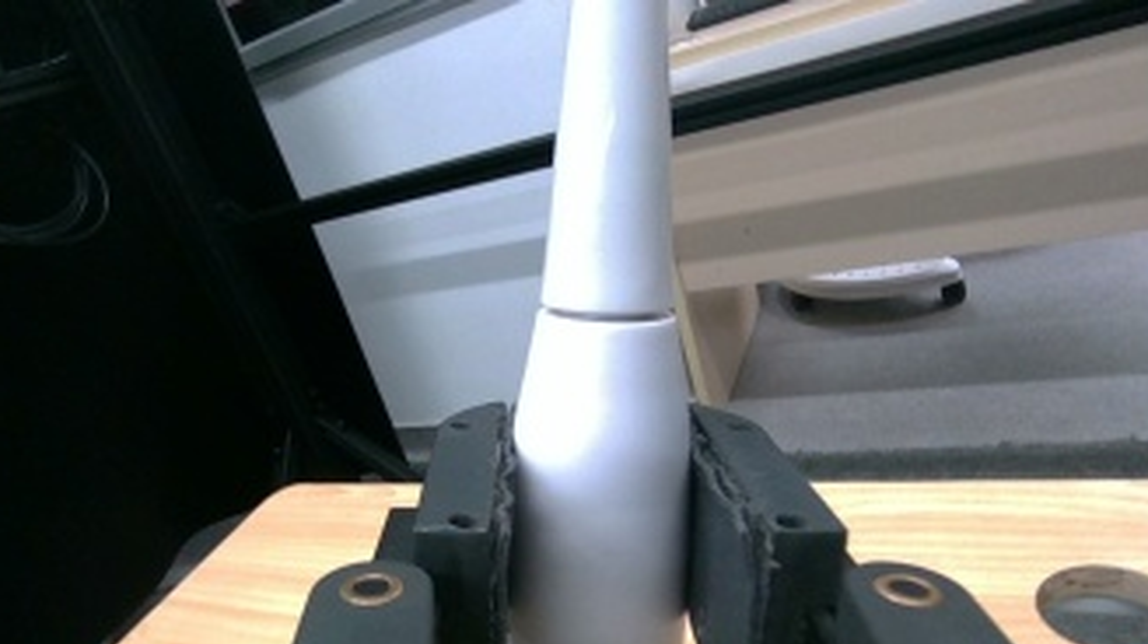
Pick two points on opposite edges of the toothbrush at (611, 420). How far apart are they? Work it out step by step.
Real size ≈ 2.1 cm
Endpoints: (515, 416), (686, 424)
Apparent size = √((686 - 515)² + (424 - 416)²) = 171 px
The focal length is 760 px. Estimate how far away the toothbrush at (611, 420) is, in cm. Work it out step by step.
Distance = focal length × real size / apparent size = 760 × 2.1 / 171 = 9.3 cm
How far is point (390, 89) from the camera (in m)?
1.468
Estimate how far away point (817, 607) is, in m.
0.075
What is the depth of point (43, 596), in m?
1.199
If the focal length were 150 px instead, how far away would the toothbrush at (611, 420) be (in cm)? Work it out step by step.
Distance = focal length × real size / apparent size = 150 × 2.1 / 171 = 1.8 cm
